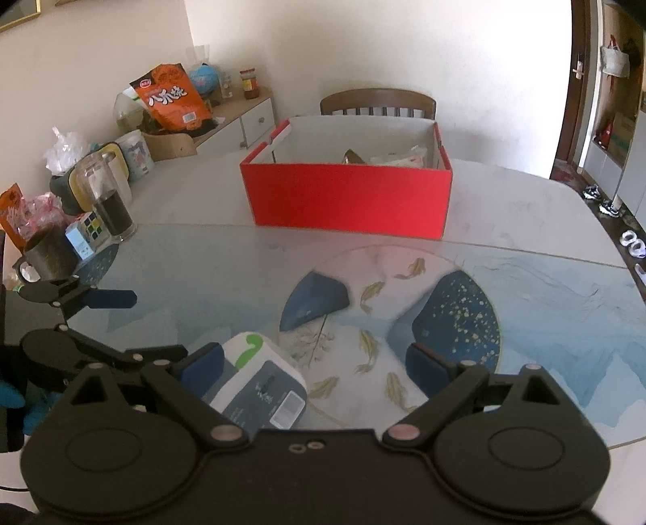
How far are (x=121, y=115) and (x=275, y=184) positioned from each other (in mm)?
744

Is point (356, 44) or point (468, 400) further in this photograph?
point (356, 44)

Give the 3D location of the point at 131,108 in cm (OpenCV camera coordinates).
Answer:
(-57.9, -52.4, 69.7)

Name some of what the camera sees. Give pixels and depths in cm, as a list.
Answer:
- white packet (258, 380): 22.5 cm
- red box (347, 198): 37.7 cm

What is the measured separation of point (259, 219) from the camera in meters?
0.443

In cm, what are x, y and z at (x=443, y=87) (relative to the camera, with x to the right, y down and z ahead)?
(49.7, -74.0, 93.2)

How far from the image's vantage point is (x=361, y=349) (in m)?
0.291

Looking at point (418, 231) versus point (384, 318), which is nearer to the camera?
point (384, 318)

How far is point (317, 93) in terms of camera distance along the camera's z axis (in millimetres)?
1089

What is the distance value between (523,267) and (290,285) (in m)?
0.313

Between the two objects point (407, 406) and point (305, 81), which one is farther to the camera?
point (305, 81)

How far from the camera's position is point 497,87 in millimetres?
849

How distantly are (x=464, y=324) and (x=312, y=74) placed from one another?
45.46 inches

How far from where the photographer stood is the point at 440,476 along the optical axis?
0.140 ft

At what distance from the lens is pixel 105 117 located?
0.689 m

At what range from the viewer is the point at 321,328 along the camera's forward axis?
0.314m

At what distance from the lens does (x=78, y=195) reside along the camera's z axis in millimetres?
510

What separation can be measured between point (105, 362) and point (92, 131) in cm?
90.0
